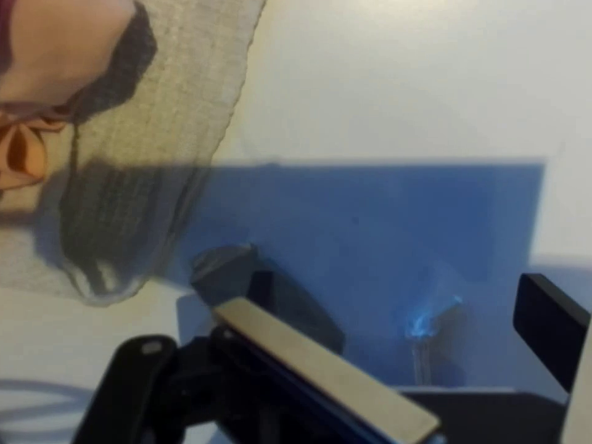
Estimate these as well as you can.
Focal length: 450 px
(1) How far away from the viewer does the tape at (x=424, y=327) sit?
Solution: About 18.0 centimeters.
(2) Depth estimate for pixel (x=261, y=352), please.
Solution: About 9.7 centimeters.
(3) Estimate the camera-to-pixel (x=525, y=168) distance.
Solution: About 15.6 centimeters.
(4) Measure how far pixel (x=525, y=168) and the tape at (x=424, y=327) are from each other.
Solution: About 7.1 centimeters.
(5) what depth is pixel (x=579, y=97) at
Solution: About 14.6 centimeters.
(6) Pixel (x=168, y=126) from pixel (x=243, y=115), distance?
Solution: About 2.6 centimeters.
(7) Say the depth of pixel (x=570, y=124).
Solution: About 14.9 centimeters.
